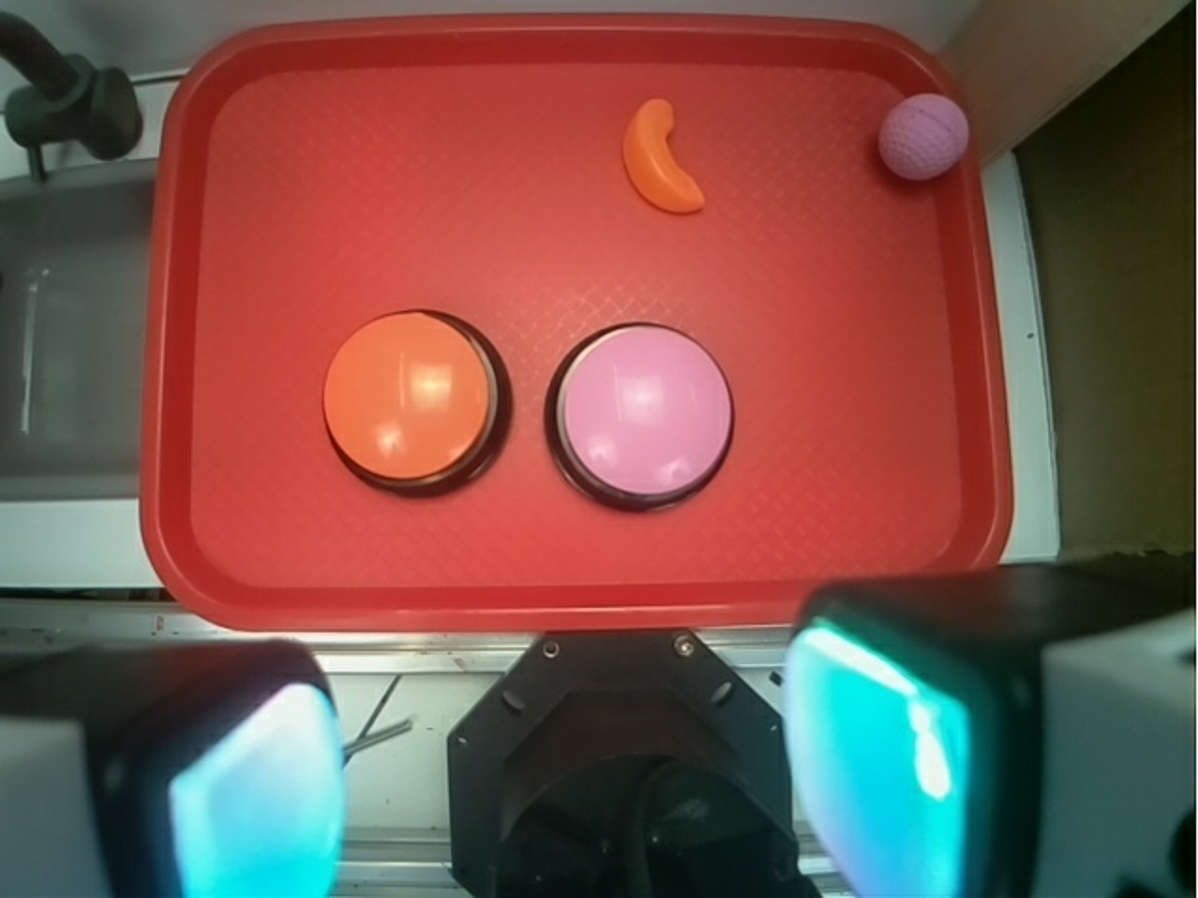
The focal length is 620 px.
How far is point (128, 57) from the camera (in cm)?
32.7
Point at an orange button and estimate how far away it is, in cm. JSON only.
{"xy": [410, 395], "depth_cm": 26.2}
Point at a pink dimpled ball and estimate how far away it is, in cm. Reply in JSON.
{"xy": [923, 133], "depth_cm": 27.7}
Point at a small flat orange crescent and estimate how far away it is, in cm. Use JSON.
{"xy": [661, 158], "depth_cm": 29.6}
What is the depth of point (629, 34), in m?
0.303
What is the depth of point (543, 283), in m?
0.301
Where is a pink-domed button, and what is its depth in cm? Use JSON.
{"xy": [646, 414], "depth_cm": 25.8}
